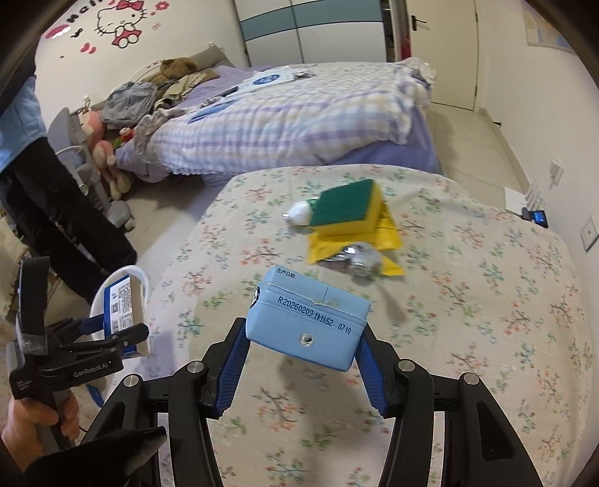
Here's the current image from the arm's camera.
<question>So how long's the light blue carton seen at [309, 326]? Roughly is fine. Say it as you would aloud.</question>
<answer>Five centimetres.</answer>
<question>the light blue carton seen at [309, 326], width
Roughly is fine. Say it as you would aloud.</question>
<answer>Four centimetres.</answer>
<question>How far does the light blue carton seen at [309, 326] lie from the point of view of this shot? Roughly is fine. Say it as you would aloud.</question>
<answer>Ten centimetres.</answer>
